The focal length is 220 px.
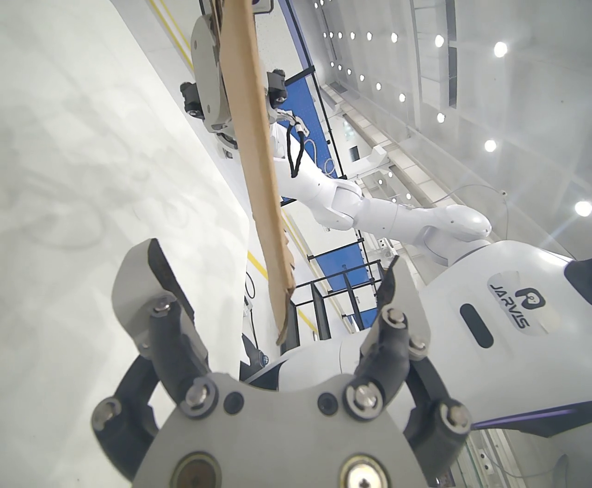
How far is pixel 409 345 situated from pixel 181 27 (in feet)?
10.54

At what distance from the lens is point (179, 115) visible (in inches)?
19.69

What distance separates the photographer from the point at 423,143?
15.267 ft

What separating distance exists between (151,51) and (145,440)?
8.260 ft

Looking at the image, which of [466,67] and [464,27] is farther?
[466,67]

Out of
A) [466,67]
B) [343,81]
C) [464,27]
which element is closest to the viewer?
[464,27]

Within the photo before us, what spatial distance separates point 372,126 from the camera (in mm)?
5687

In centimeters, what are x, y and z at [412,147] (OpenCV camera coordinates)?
(302.7, -235.5, 503.1)

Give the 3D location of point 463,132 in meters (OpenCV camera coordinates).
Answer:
(3.207, -2.060, 3.733)

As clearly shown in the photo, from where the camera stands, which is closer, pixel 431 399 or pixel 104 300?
pixel 431 399

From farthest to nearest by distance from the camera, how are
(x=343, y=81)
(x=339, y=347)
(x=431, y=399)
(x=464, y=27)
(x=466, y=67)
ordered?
(x=343, y=81) → (x=466, y=67) → (x=464, y=27) → (x=339, y=347) → (x=431, y=399)

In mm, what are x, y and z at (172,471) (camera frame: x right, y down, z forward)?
(-24, 49, 44)

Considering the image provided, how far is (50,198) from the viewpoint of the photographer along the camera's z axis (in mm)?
201

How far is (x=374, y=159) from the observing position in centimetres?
555.1

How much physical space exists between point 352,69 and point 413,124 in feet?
7.92

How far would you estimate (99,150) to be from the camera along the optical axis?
0.27 meters

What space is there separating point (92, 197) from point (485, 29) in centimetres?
469.6

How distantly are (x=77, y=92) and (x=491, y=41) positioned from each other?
461.3 cm

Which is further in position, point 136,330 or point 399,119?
point 399,119

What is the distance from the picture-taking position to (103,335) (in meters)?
0.21

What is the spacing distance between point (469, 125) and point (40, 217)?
17.084ft

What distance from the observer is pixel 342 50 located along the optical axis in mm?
5472

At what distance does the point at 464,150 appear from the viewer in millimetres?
3876
